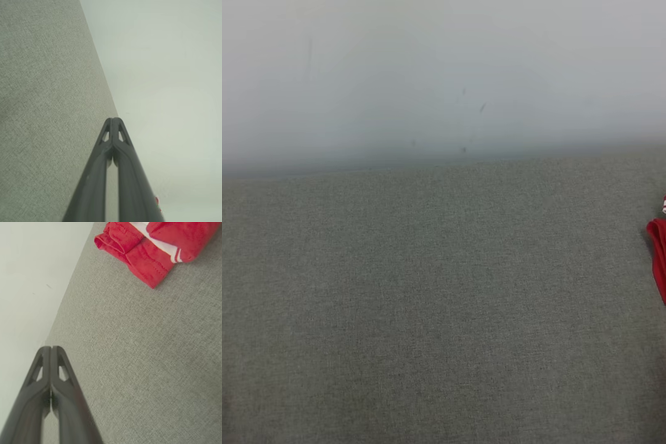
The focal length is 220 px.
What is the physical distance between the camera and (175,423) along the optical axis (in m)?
0.168

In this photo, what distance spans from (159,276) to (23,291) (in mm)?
453

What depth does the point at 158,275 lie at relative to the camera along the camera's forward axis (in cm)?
19.0

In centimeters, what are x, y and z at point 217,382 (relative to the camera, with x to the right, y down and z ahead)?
(6.3, 3.0, 15.2)

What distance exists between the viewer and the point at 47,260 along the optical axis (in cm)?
53.1

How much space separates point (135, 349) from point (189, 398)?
0.203 ft

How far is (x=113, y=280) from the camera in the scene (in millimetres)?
260

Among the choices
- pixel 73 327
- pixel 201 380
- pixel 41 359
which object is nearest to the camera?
pixel 41 359

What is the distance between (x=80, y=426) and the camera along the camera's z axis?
2.54 inches

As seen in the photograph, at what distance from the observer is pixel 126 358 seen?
21.4 cm

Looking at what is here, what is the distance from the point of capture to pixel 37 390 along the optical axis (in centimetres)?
7.5

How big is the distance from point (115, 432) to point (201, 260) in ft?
0.520

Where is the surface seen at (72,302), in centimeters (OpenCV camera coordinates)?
(-6.4, -5.1, 36.0)

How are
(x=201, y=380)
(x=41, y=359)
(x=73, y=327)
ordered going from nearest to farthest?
(x=41, y=359) < (x=201, y=380) < (x=73, y=327)

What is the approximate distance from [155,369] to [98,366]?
75mm

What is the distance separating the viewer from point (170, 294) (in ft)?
0.620

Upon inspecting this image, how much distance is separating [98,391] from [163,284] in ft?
0.403

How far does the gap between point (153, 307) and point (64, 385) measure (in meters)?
0.139

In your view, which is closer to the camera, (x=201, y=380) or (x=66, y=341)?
(x=201, y=380)

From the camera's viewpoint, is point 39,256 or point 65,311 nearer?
point 65,311

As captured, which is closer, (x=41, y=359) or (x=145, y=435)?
(x=41, y=359)

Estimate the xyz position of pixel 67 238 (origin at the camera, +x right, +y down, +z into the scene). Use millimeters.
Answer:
(-105, -231, 521)

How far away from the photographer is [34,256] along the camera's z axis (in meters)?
0.514
